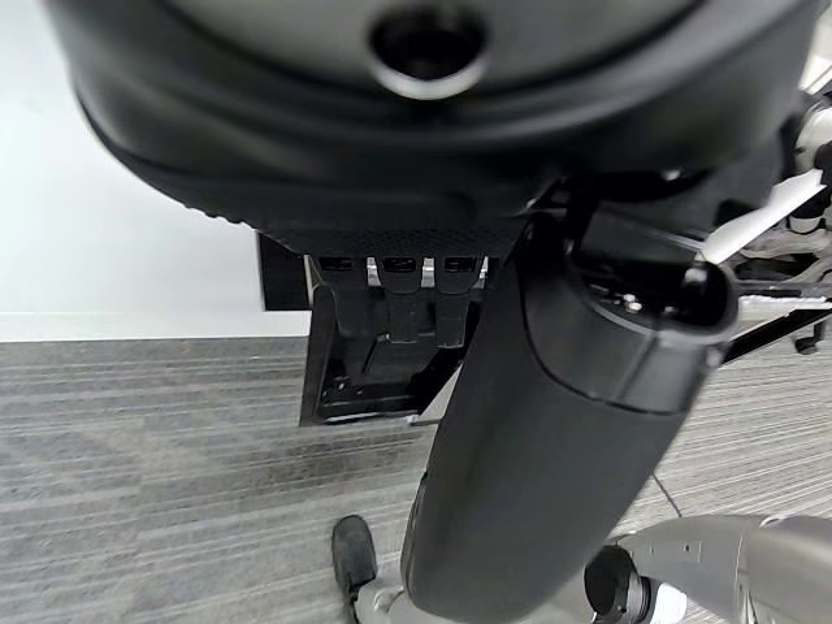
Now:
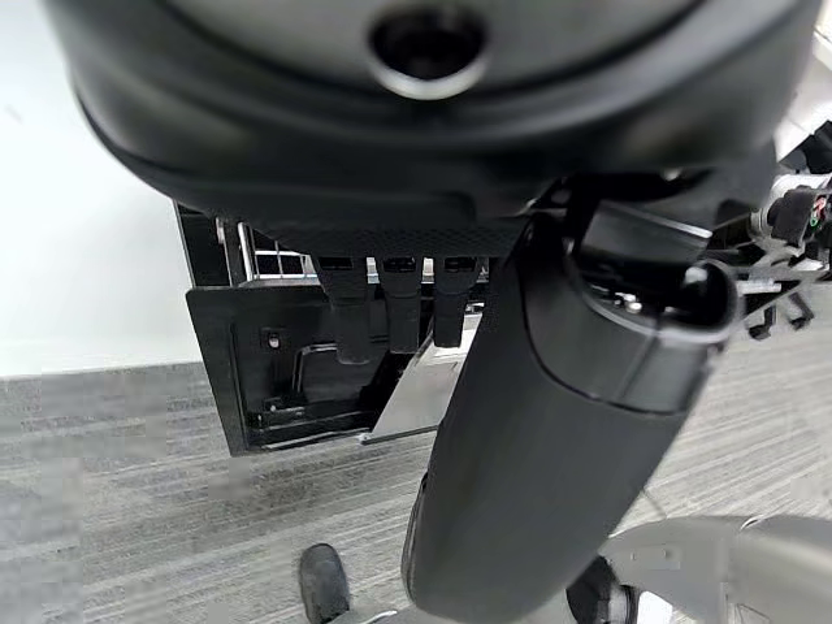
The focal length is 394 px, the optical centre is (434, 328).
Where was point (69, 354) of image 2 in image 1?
[139, 322]
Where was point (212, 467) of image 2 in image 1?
[260, 435]
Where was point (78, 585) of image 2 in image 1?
[138, 531]
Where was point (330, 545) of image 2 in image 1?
[362, 518]
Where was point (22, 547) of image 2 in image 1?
[90, 494]
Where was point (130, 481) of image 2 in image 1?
[188, 441]
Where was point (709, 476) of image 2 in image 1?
[738, 489]
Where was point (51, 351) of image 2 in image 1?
[123, 319]
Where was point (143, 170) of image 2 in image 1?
on the gripper
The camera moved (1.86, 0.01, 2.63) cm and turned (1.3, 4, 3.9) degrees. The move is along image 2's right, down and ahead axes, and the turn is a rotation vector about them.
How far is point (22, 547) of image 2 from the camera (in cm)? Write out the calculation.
Same point in image 1: (90, 494)
Lens distortion: too large to triangulate
Depth: about 51.6 cm
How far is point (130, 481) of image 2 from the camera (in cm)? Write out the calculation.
Same point in image 1: (188, 441)
Lens distortion: small
Corrected for the turn = (188, 441) rotated by (-1.3, -4, -3.9) degrees = (155, 475)
Parallax in x = 155 - 130 = 25 px
Pixels from centre = 155 - 434 = -279 px
Depth = (focal length * move right - pixels from centre * move ahead) / parallax = (394 * 1.86 - (-279) * 2.63) / 25 = (732.84 - (-733.77)) / 25 = 1466.61 / 25 = 58.7 cm
